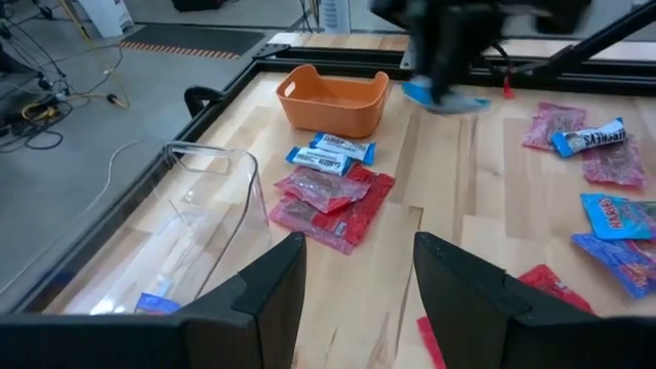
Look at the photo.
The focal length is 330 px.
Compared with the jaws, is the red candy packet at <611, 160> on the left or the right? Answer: right
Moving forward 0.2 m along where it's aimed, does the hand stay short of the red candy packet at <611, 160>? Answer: yep
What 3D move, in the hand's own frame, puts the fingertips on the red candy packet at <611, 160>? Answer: right: 0.332 m; down: 0.050 m; forward: 0.293 m
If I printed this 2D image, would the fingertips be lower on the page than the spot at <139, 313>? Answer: nope
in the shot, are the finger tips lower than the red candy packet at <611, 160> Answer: yep
